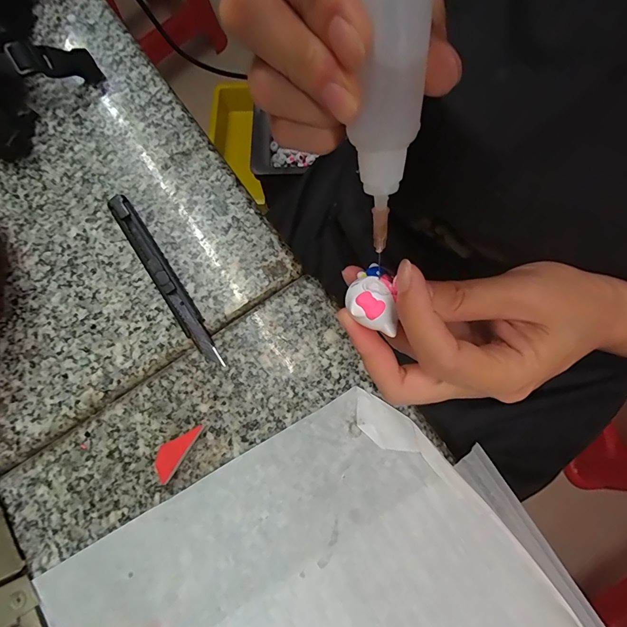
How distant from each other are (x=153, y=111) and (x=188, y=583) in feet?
1.127

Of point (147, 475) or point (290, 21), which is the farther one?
point (147, 475)

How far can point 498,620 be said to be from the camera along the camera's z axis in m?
0.194

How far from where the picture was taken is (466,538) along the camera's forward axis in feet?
0.669

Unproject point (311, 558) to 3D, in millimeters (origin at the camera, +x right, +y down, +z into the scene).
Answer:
(-1, 136, 206)

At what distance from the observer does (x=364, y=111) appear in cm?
11.3

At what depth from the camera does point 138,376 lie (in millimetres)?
250

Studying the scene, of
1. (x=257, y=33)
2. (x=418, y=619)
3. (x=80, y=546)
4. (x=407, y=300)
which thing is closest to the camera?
(x=257, y=33)

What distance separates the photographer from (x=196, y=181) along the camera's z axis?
0.952 feet

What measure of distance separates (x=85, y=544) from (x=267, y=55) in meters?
0.266

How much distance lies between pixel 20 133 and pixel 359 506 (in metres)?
0.374

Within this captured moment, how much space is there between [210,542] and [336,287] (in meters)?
0.210

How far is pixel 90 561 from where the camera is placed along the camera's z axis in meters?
0.211

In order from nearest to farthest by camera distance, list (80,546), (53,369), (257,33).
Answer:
1. (257,33)
2. (80,546)
3. (53,369)

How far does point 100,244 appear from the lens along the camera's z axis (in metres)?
0.277

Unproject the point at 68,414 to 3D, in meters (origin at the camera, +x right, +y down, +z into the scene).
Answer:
(-0.161, 0.067, 0.244)

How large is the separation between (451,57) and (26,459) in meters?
0.308

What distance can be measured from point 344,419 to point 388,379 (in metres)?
0.077

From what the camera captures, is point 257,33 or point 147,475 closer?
point 257,33

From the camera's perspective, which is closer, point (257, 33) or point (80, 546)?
point (257, 33)

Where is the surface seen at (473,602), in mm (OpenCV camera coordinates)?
(85, 154, 197)

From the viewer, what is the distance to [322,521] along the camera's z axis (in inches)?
8.33

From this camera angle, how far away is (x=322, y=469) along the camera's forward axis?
221 millimetres
